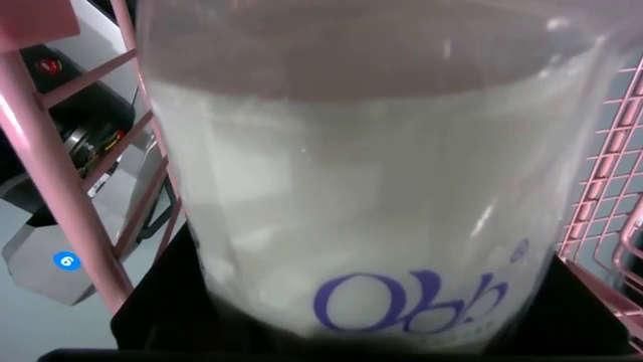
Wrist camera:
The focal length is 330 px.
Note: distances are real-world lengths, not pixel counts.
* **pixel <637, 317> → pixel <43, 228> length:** 0.85 metres
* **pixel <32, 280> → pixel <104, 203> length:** 0.23 metres
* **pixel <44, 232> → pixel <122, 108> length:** 0.29 metres
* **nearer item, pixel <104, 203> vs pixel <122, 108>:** Pixel <122, 108>
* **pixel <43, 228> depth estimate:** 0.60 metres
